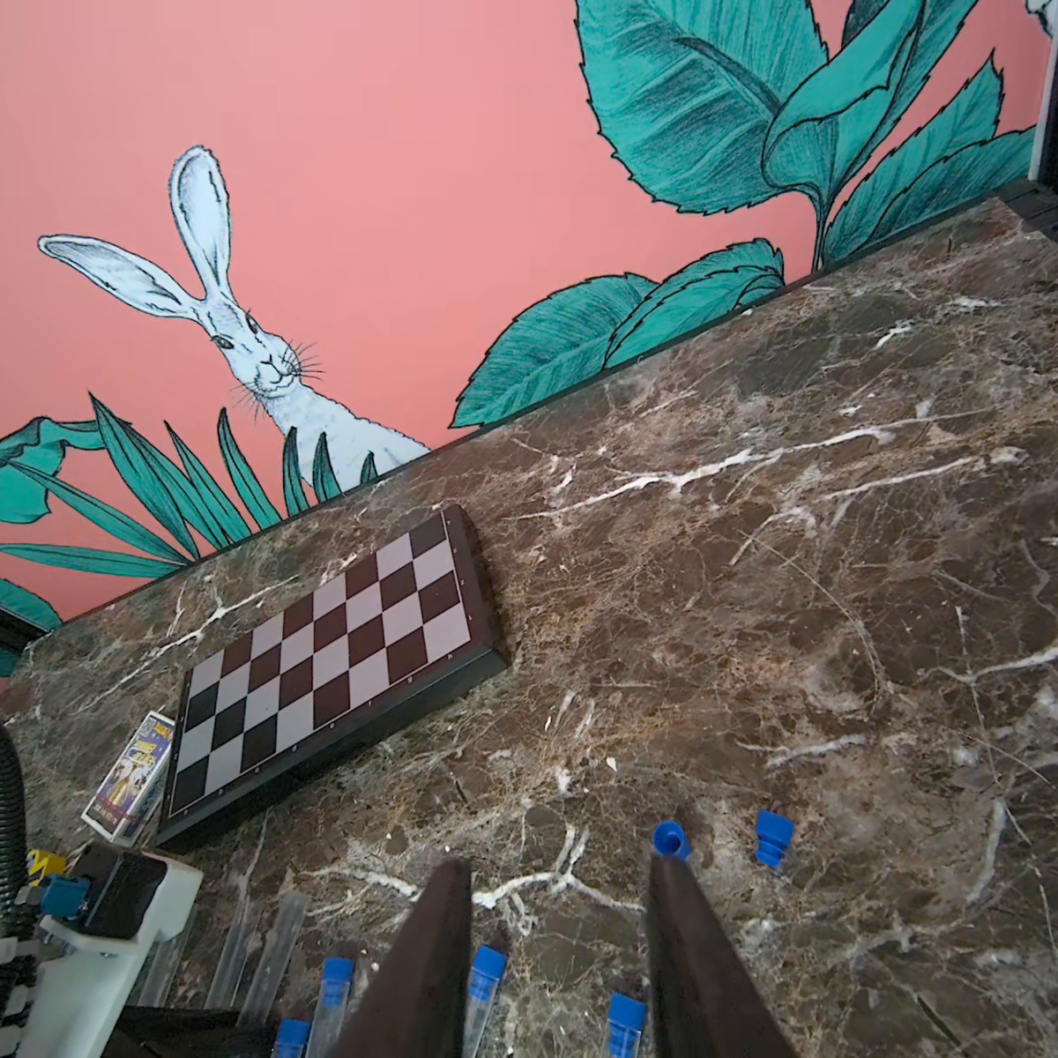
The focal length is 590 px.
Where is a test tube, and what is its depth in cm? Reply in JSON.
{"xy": [491, 964], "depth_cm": 29.6}
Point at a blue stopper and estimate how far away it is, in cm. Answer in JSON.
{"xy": [667, 835], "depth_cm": 29.2}
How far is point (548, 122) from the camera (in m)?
0.42
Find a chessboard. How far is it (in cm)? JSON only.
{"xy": [385, 644], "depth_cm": 42.5}
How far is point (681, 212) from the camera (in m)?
0.47
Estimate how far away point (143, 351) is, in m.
0.53
